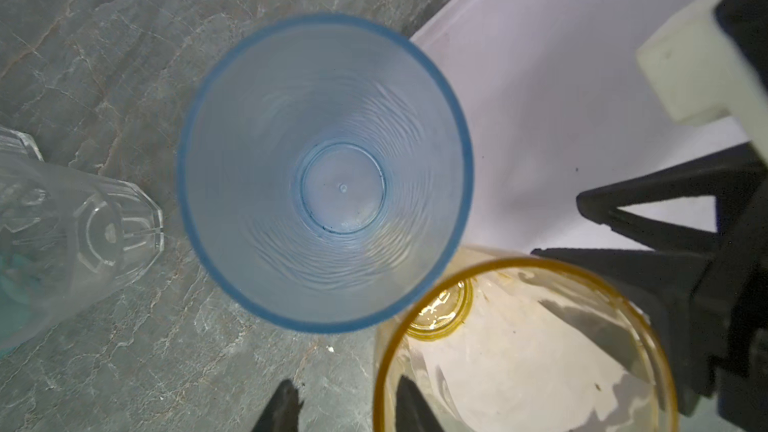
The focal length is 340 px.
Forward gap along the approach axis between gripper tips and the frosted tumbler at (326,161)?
Projected onto the approach axis, the distance from the fingertips to the frosted tumbler at (326,161) comes to 160 mm.

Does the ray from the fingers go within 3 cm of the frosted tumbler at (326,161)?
yes

